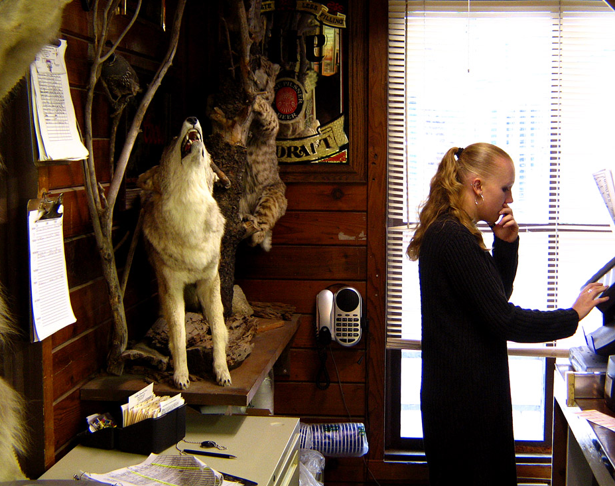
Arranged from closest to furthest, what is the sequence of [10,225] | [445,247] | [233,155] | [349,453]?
[10,225]
[445,247]
[233,155]
[349,453]

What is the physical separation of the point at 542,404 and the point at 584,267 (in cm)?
67

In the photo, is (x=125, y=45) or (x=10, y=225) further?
(x=125, y=45)

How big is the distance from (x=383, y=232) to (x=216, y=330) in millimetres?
1142

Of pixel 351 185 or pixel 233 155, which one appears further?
pixel 351 185

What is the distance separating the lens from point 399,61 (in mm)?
2680

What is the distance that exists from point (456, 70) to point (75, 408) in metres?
2.03

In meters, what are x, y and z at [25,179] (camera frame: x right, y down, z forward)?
(-0.67, -0.15, 1.44)

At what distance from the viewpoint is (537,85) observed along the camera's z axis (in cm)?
264

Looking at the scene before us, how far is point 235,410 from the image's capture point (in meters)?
1.92

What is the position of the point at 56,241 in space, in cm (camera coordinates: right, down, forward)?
(-62, 0, 151)

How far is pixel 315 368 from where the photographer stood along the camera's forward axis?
2.81 meters

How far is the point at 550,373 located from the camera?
2.78 meters

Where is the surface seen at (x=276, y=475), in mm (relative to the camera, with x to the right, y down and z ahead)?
(-79, 599, 1561)

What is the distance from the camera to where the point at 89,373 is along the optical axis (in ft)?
5.85

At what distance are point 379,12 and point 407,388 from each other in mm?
1710

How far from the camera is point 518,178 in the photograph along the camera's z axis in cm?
267

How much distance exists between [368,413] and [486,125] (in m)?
1.40

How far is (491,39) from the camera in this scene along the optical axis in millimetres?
2646

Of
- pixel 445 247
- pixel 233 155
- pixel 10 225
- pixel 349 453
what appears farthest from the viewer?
pixel 349 453

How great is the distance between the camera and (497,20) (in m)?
2.64

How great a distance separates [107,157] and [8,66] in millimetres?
856

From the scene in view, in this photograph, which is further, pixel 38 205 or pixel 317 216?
pixel 317 216
